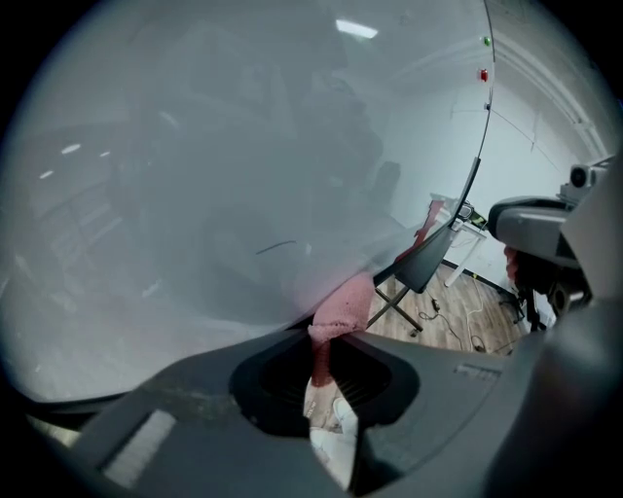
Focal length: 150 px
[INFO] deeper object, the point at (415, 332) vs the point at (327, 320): The point at (415, 332)
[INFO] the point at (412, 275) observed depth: 0.185 m
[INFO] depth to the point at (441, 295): 1.249 m
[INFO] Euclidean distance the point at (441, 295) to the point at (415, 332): 0.711 m
